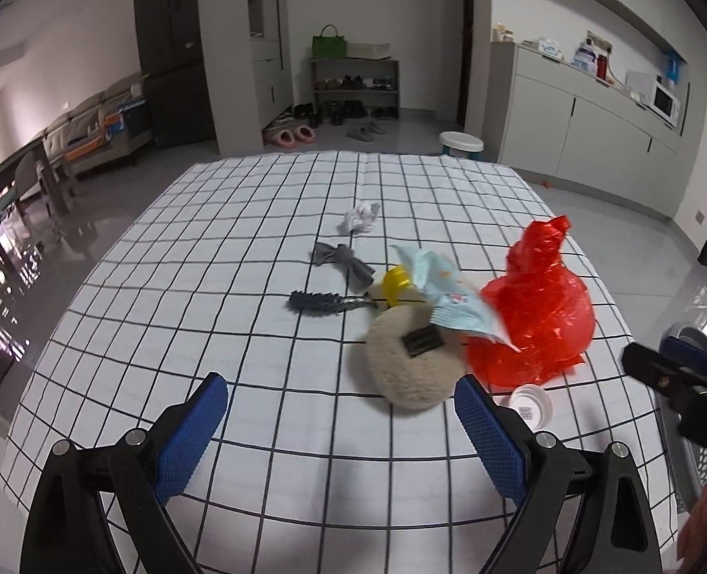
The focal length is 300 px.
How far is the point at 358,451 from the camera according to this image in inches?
6.76

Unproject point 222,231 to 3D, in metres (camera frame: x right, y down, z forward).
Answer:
(-0.166, -0.071, 0.350)

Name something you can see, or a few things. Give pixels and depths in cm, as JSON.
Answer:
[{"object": "shoe rack", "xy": [356, 84], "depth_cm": 227.3}, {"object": "crumpled white tissue", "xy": [361, 217], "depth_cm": 32.6}, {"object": "light blue snack wrapper", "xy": [448, 295], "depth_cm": 17.0}, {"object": "crumpled red plastic bag", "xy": [537, 318], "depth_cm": 18.1}, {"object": "grey bow", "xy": [342, 260], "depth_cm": 29.1}, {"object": "small white stool", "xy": [460, 143], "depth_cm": 139.6}]

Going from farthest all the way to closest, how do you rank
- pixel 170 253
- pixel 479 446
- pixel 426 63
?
pixel 426 63 → pixel 170 253 → pixel 479 446

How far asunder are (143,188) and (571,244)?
2.336 m

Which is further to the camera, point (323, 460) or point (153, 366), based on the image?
point (153, 366)

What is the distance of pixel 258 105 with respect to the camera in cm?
166.3

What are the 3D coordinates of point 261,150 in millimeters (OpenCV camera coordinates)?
(-629, -951, 1857)

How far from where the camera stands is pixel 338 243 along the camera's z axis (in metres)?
0.299

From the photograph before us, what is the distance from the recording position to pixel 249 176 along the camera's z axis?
47.1cm

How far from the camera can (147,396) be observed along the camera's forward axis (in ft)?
0.622

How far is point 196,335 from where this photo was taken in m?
0.236

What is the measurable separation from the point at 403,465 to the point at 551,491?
0.138 m

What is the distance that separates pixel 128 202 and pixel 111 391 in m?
1.998

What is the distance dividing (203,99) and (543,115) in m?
2.536

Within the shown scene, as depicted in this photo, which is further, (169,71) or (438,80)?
(438,80)

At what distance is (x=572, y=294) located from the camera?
0.602 ft

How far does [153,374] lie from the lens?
0.204 meters
